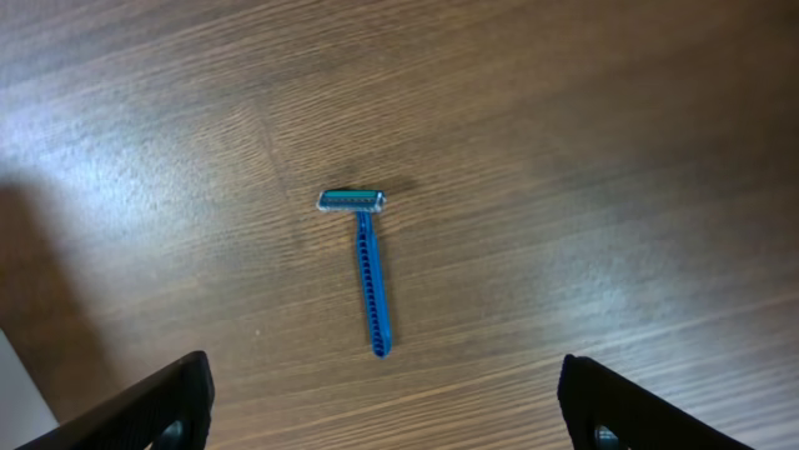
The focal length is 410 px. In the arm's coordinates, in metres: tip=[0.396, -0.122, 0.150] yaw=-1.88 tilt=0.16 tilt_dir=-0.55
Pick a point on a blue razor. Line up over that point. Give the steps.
Blue razor: at (365, 201)
Spot straight below the gripper: (387, 209)
Gap right in the picture: about -0.013 m
Gap up in the picture: about 0.008 m
Picture right, in the arm's axes = (cos(yaw), sin(yaw)) = (cos(-1.88), sin(-1.88)) = (-0.304, -0.953)
Picture up, in the arm's axes = (-sin(yaw), cos(yaw)) = (0.953, -0.304)
Move = gap right * picture right + gap up * picture up = -0.013 * (-0.304, -0.953) + 0.008 * (0.953, -0.304) = (0.012, 0.010) m
New position = tip + move = (0.396, -0.122) + (0.012, 0.010) = (0.408, -0.112) m
Length of the move = sqrt(0.012^2 + 0.010^2) = 0.016 m
Already lined up (within 0.02 m)? 0.016 < 0.02, so yes
